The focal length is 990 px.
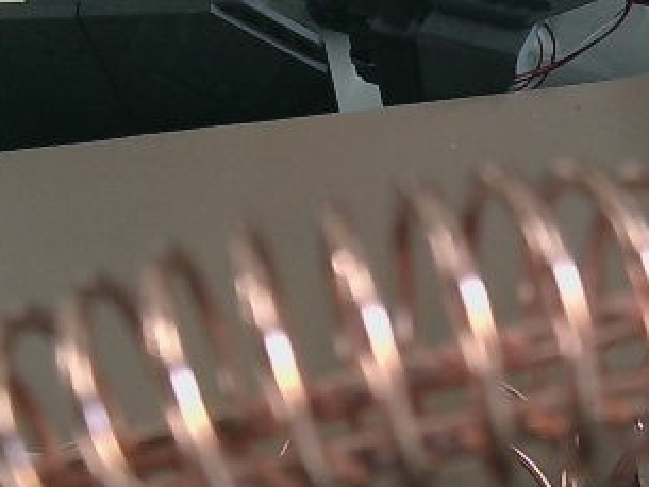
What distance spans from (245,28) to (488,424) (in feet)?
1.338

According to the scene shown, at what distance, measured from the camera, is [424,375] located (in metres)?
0.068

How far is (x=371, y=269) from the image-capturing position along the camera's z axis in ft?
1.399

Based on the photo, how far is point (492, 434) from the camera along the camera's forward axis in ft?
0.223

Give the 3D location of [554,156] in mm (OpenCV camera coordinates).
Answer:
(103, -39, 440)

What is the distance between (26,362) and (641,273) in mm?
394

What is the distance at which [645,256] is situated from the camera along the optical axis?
0.065 meters

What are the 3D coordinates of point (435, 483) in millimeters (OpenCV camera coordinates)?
(41, 90, 364)

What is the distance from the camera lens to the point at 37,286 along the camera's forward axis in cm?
44.5

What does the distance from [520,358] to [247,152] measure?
40.3 centimetres

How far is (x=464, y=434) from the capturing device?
0.068m

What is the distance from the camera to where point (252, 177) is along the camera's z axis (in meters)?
0.458

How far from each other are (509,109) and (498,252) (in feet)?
0.246

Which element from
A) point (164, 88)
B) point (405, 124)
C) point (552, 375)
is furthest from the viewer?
point (164, 88)

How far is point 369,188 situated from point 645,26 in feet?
0.803

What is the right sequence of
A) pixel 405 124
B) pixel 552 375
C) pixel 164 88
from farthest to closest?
pixel 164 88
pixel 405 124
pixel 552 375

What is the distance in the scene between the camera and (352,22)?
538mm

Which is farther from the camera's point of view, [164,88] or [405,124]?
[164,88]

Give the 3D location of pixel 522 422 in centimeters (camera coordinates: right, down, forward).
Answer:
(1.4, 1.3, 6.8)

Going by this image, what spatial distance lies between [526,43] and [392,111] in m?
0.069

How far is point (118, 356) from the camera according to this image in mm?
422
